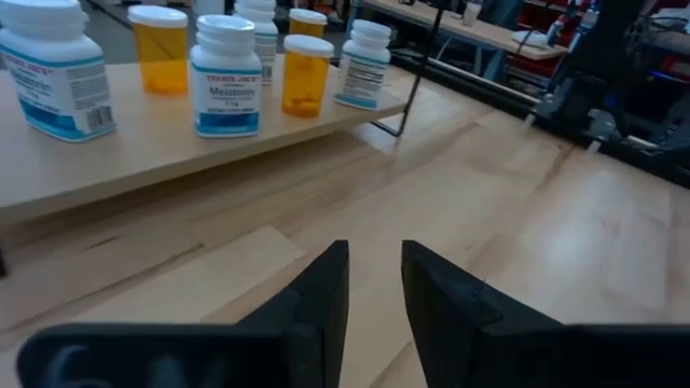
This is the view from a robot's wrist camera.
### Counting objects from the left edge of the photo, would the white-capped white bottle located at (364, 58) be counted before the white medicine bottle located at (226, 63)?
no

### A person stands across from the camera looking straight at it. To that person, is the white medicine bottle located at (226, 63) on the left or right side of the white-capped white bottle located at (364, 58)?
right

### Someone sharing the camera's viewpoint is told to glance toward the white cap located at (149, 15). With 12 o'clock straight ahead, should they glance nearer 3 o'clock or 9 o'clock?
9 o'clock

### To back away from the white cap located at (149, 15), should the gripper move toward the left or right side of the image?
right

